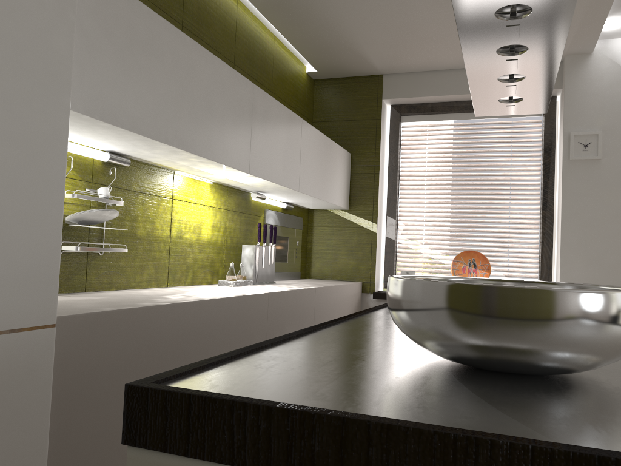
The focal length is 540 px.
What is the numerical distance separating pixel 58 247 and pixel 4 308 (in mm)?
192

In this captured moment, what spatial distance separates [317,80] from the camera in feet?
14.1

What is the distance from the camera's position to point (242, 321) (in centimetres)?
221

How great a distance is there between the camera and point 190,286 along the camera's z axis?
2.63 m

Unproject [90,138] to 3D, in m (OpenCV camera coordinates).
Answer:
(-0.76, -0.33, 1.86)

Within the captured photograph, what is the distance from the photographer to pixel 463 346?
0.58 m

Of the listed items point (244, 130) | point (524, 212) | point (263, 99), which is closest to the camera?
point (244, 130)

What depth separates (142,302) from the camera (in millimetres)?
1733

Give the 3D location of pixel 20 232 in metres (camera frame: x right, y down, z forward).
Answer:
(-0.64, 0.00, 1.19)

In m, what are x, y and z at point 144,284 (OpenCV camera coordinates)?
(-0.72, 0.22, 2.34)

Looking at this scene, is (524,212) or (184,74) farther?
(524,212)

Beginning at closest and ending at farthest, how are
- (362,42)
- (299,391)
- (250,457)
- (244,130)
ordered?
(250,457), (299,391), (244,130), (362,42)

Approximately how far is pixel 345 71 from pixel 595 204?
1.97 m

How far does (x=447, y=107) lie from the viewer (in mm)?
4080

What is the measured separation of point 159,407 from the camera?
0.47 meters

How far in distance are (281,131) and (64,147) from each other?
1662mm

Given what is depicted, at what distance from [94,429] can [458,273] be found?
175 centimetres

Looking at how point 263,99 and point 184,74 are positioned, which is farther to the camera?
point 263,99

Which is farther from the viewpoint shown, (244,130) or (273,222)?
(273,222)

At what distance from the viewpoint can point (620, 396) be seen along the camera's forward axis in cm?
54

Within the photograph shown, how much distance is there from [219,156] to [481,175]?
240 centimetres

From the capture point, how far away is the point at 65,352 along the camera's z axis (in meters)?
1.32

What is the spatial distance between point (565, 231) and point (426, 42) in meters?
1.53
